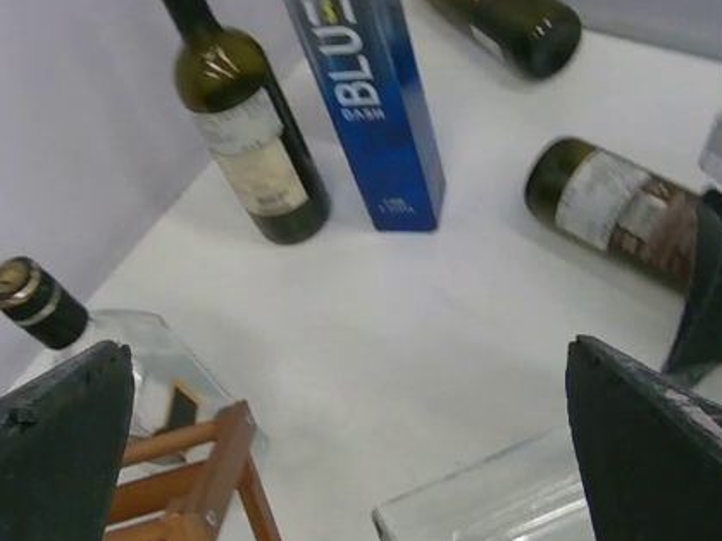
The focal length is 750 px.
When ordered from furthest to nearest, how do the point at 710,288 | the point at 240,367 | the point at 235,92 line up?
1. the point at 240,367
2. the point at 235,92
3. the point at 710,288

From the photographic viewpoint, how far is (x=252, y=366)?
0.63 metres

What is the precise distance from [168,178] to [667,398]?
0.71m

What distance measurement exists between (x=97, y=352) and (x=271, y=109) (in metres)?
0.46

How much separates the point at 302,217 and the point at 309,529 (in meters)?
0.27

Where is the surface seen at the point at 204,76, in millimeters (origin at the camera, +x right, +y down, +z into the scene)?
(-114, -141, 540)

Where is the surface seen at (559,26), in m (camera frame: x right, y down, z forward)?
(0.181, -0.223, 0.679)

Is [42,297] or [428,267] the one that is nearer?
[42,297]

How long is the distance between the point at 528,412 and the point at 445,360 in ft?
0.25

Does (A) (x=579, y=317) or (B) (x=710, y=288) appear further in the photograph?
(A) (x=579, y=317)

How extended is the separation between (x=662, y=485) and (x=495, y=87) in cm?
67.4

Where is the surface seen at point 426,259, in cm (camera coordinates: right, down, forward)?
(5.6, -1.0, 64.7)

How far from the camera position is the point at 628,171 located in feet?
1.82

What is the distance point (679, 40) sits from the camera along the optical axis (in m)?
0.77

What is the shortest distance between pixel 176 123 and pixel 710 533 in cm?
72.0

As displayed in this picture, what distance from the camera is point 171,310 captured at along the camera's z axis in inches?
26.99

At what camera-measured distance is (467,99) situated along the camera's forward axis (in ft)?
2.42

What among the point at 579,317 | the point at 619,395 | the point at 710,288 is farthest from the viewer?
the point at 579,317

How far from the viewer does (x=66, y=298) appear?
0.38 m

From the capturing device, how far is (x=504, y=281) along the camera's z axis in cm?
61.5

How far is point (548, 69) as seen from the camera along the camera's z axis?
70.5cm

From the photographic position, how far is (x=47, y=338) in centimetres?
38.4
